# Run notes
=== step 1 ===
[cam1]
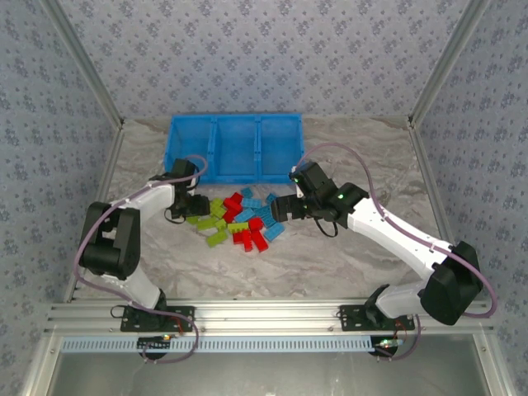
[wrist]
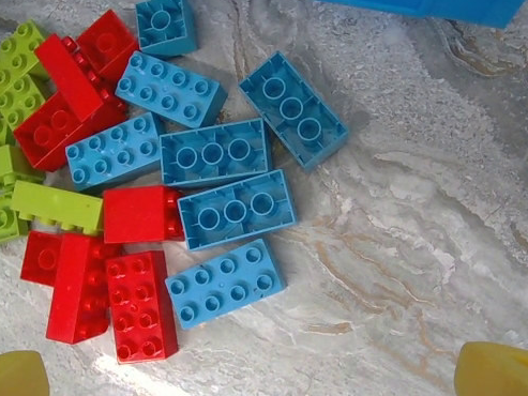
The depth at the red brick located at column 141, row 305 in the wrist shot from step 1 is 10 inches.
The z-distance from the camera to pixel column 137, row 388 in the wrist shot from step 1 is 10 inches.
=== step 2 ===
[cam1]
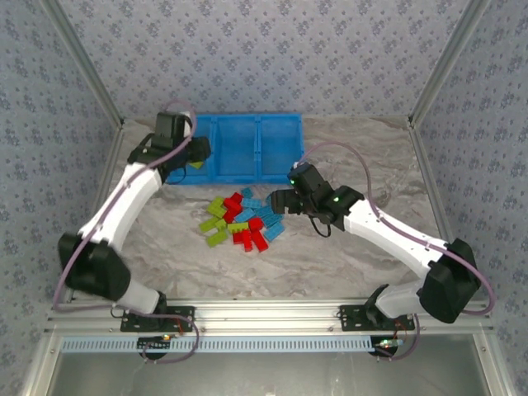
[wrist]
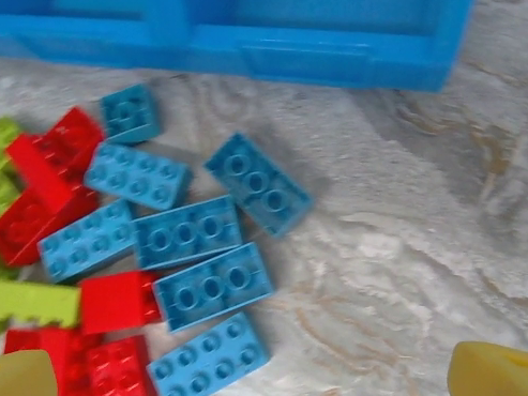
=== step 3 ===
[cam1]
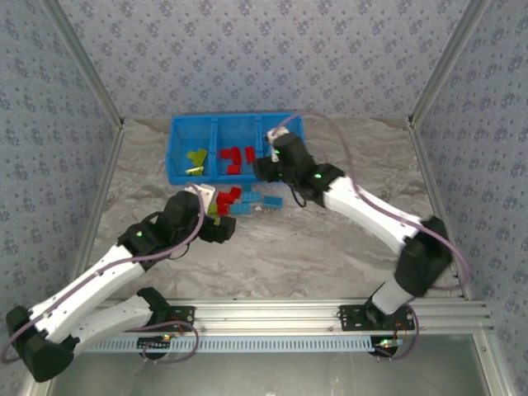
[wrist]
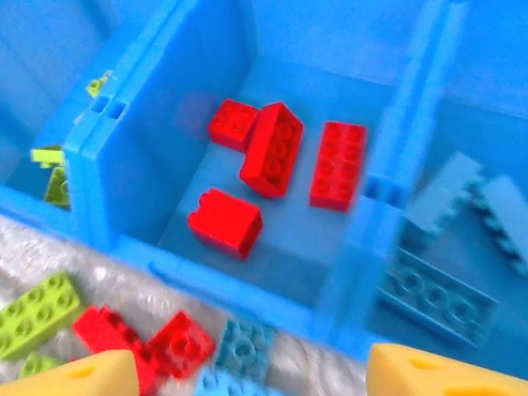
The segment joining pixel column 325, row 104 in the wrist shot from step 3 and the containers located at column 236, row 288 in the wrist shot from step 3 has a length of 7 inches.
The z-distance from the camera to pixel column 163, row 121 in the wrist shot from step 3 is 11 inches.
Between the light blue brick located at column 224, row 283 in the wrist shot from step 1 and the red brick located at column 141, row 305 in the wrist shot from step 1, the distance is 2 inches.
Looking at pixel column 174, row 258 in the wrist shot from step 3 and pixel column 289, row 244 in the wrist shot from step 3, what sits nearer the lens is pixel column 174, row 258 in the wrist shot from step 3.
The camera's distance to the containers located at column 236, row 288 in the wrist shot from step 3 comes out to 9 inches.
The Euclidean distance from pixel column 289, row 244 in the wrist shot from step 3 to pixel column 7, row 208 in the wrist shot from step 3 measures 8 inches.
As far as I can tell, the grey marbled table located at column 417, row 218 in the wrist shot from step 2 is 10 inches from the camera.
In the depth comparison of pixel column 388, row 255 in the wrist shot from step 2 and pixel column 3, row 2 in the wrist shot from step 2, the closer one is pixel column 388, row 255 in the wrist shot from step 2.
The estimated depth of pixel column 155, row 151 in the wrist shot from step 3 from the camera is 11 inches.
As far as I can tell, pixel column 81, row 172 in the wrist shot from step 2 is 11 inches from the camera.
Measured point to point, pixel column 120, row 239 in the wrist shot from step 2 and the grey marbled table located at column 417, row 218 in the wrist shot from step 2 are 7 inches apart.
